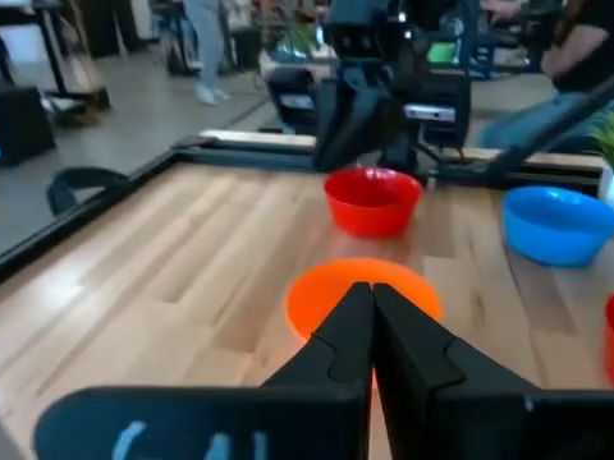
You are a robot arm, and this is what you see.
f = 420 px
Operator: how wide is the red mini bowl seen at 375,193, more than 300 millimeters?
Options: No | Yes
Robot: No
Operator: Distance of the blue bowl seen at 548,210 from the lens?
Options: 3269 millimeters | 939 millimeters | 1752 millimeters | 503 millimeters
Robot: 503 millimeters
